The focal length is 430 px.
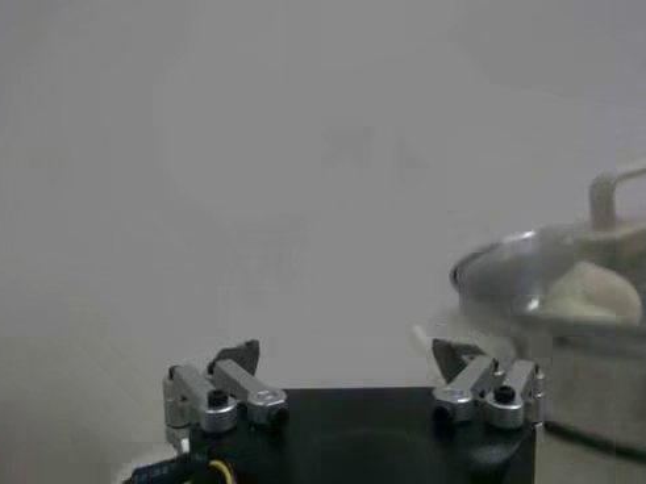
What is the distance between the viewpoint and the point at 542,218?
0.619 m

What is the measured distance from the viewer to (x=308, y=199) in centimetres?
58.4

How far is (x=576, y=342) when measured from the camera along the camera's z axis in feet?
0.743

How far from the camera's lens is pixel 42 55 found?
53.2 cm

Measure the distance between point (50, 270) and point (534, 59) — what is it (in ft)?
2.323

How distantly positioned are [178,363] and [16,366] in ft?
0.692

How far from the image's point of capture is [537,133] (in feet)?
1.978

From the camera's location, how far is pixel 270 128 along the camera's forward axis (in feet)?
1.863

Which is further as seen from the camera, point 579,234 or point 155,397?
point 155,397

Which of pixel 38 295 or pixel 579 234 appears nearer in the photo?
pixel 579 234

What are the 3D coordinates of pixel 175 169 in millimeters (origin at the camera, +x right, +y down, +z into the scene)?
(-192, -95, 562)

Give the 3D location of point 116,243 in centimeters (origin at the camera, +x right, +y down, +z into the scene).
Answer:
(-27.1, 0.3, 56.6)

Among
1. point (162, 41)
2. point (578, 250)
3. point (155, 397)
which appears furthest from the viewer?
point (155, 397)

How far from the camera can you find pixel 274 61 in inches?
22.00

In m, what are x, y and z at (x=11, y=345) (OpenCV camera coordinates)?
(-0.413, 0.137, 0.567)

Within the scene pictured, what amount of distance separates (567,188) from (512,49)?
0.690 feet

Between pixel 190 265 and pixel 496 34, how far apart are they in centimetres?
51.7

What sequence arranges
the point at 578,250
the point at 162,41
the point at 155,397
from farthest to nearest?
the point at 155,397 → the point at 162,41 → the point at 578,250

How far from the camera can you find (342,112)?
1.885ft

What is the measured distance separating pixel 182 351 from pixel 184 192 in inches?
8.54

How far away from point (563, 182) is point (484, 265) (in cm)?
30.8

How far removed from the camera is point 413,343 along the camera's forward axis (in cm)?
62.3

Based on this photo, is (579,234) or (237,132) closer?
(579,234)
